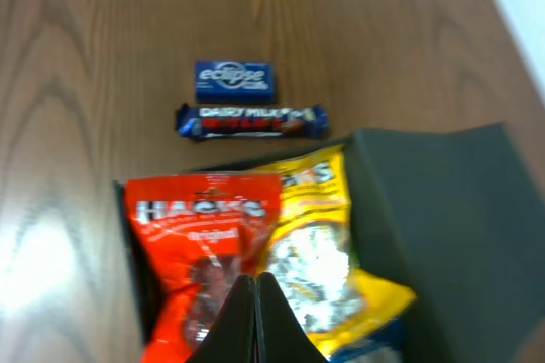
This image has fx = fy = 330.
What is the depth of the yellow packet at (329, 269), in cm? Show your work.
True span ≈ 14.0 cm
Edge pixels: (278, 162), (362, 337)
Apparent span = sqrt((362 - 278)^2 + (337 - 162)^2) = 194 px
Distance from the camera = focal length * true span / apparent span = 330 * 14.0 / 194 = 23.8 cm
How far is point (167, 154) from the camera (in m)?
0.31
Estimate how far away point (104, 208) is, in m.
0.29
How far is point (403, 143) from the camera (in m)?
0.29
